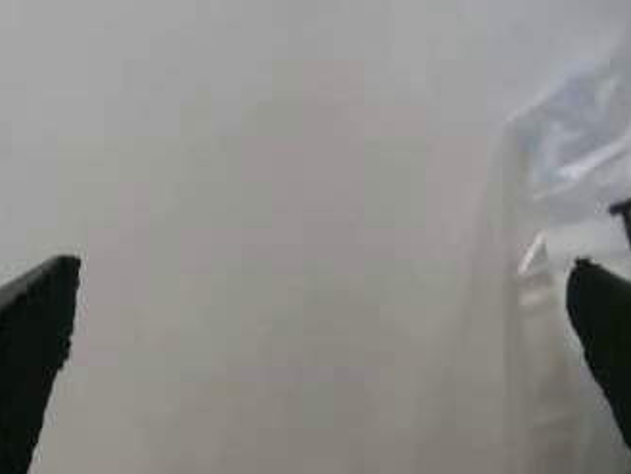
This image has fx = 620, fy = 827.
How far back from the lens is the point at (302, 119)?
The camera is separated from the point at (302, 119) by 0.426 meters.
Based on this photo, what's the distance between the point at (302, 119) and the point at (317, 148)?
Between the point at (302, 119) and the point at (317, 148), the distance is 0.018 meters.
Are the camera and the point at (593, 158) less than 0.7 meters apart? True or false?
true
Estimate the camera's range to the point at (96, 133).
Looking through the camera, the point at (96, 133) is about 0.406 meters away.
From where this photo was taken, how far away is the point at (206, 102)?
In camera coordinates, the point at (206, 102) has a depth of 0.414 meters.
what is distance of the point at (359, 308) to the camera
By my estimate, the point at (359, 308) is 0.453 meters from the camera.
Has the point at (62, 425) got more than 0.21 meters of space between it and the camera? True or false?
true
Say the depth of the point at (317, 148).
In camera coordinates, the point at (317, 148) has a depth of 0.431 meters.
